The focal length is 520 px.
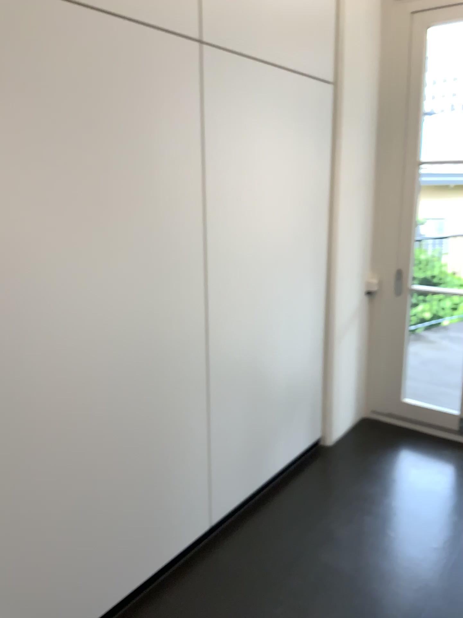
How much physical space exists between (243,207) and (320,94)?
2.97 ft

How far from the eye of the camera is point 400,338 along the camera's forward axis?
3.48 m

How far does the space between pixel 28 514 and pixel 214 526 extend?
1.10m

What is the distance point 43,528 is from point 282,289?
1.57m

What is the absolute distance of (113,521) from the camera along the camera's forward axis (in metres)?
1.93

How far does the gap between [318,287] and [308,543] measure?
137 centimetres

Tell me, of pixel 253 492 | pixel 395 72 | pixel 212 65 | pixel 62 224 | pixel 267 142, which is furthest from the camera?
pixel 395 72

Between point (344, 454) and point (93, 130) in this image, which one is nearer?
point (93, 130)

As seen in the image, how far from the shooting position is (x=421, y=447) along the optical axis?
3.31m

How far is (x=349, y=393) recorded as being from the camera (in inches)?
138

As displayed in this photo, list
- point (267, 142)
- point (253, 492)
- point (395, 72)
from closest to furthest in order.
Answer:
point (267, 142) < point (253, 492) < point (395, 72)

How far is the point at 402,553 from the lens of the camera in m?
2.33

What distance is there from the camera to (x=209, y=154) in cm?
210

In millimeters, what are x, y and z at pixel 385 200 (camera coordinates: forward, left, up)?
(3337, -991, 695)

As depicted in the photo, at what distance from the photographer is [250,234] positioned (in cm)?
242

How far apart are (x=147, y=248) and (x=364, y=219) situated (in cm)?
193

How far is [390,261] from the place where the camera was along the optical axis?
11.1 feet

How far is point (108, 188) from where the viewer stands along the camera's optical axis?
1709 millimetres

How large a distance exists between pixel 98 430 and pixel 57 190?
0.82m

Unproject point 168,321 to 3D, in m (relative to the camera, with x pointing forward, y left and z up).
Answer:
(2.04, 0.25, -0.05)

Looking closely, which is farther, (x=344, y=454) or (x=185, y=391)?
(x=344, y=454)

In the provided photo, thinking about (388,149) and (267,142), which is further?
(388,149)

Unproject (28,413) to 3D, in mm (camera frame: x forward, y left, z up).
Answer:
(1576, 612, -314)
